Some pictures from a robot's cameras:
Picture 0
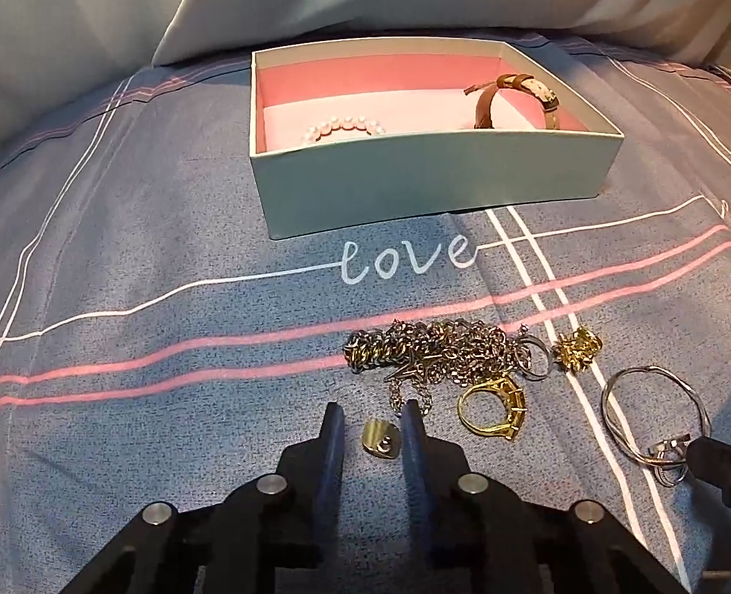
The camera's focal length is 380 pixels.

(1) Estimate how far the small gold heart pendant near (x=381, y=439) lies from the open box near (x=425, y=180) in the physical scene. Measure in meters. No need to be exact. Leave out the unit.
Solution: 0.12
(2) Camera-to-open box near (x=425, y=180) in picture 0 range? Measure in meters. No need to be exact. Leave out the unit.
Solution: 0.17
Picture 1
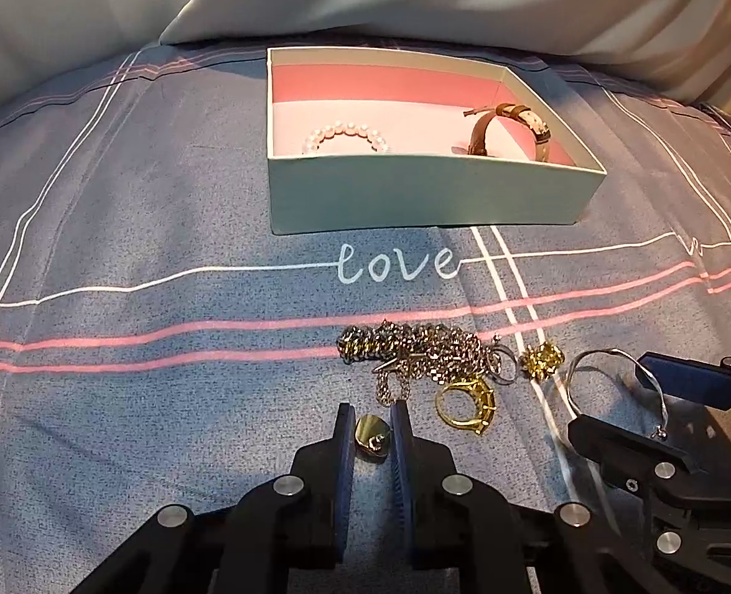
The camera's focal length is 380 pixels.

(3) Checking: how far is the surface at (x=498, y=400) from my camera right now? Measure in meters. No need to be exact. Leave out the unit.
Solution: 0.15
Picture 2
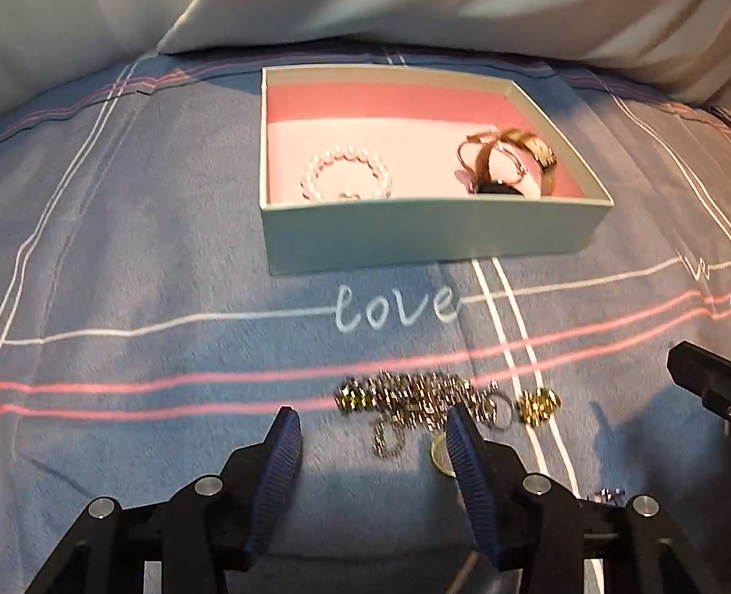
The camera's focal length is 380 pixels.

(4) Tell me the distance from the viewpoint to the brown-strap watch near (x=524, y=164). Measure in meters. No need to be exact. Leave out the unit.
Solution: 0.27
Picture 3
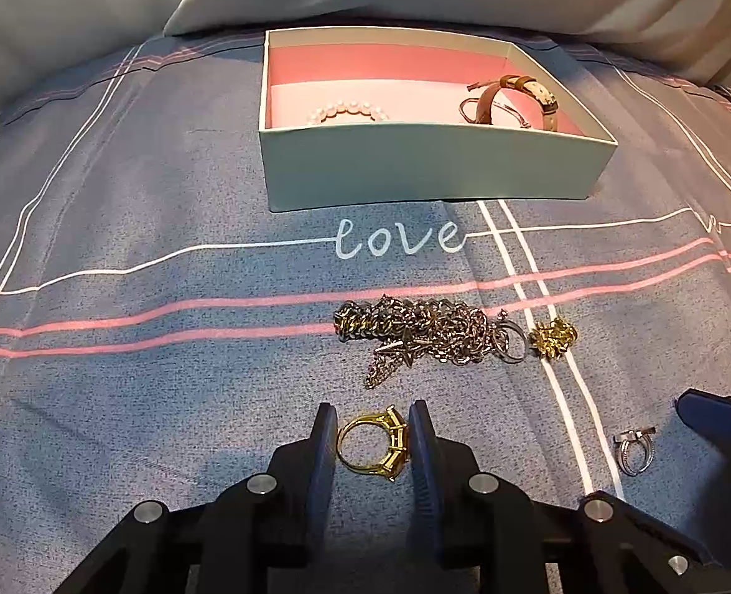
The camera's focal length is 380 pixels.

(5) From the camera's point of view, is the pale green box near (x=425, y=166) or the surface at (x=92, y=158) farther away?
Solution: surface at (x=92, y=158)
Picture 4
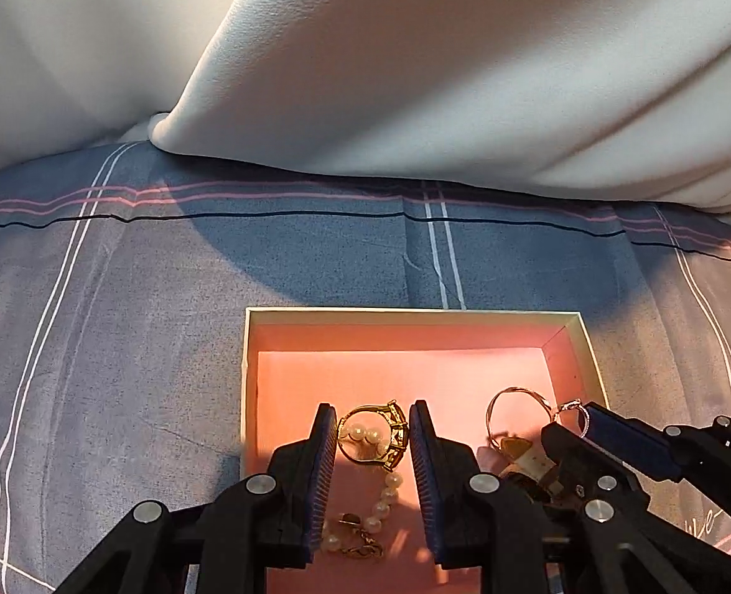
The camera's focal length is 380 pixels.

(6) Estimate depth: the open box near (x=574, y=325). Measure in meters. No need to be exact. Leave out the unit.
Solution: 0.22
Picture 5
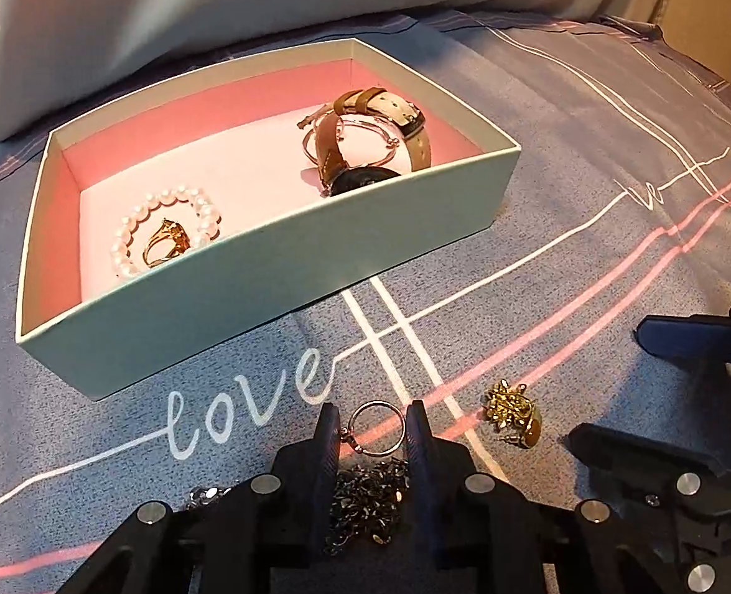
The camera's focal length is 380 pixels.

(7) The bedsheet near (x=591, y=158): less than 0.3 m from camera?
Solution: Yes
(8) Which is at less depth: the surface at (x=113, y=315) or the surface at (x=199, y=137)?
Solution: surface at (x=113, y=315)
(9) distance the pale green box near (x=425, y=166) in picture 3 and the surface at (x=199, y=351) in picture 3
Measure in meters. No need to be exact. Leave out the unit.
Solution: 0.13
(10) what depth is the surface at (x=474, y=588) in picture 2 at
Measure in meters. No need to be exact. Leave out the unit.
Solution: 0.11
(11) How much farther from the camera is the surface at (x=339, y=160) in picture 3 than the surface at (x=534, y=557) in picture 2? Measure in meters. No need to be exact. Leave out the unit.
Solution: 0.11
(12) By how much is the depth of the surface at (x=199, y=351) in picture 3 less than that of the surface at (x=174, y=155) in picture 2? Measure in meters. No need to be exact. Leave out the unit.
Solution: 0.11
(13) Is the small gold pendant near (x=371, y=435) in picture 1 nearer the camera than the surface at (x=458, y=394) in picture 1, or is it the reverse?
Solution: small gold pendant near (x=371, y=435) in picture 1
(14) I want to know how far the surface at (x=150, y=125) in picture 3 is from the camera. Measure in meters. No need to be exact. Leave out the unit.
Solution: 0.24
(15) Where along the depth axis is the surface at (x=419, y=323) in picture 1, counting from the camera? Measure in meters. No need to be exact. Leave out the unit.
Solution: 0.17
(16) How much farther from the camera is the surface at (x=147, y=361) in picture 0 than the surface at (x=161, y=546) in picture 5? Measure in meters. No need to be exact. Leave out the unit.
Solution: 0.09
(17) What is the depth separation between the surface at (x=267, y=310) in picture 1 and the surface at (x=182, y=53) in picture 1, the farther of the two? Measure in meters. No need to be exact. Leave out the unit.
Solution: 0.18
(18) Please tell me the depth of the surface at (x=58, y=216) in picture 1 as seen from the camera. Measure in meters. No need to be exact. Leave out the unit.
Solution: 0.19
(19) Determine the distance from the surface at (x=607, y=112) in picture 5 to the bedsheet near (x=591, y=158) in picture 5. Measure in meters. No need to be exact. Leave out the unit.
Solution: 0.11
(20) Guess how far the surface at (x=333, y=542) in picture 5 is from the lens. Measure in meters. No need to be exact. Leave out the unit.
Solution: 0.10
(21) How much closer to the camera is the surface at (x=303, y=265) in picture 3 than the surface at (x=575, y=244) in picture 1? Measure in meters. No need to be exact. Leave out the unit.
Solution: 0.05
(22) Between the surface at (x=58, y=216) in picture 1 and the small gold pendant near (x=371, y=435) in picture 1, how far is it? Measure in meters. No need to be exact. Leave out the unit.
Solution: 0.24
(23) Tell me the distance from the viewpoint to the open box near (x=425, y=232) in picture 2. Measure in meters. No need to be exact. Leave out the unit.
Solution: 0.19
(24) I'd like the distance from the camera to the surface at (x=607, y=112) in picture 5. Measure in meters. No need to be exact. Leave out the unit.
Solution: 0.26
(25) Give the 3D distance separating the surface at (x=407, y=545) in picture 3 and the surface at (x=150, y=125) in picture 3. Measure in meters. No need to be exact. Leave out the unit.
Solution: 0.31
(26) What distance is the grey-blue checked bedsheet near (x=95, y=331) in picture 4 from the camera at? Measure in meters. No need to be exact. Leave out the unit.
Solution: 0.22
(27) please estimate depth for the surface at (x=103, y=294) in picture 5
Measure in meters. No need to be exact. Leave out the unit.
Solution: 0.09
